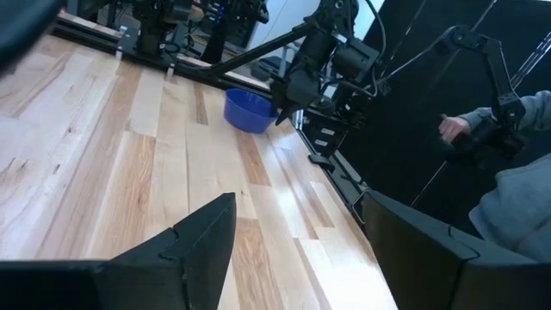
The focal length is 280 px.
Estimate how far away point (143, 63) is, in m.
0.62
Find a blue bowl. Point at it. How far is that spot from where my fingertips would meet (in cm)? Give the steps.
Where the fingertips would meet: at (303, 206), depth ≈ 11.0 cm
Blue bowl: at (250, 114), depth ≈ 54.9 cm
Ahead = object depth − fingertip depth = 54.9 − 11.0 = 43.9 cm
Right of the fingertips ≈ -6.4 cm
Down from the fingertips ≈ -10.4 cm
Distance = √(ahead² + right² + down²) = √(43.9² + (-6.4)² + (-10.4)²) = 45.6 cm
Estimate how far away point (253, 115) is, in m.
0.55
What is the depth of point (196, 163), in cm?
41.0
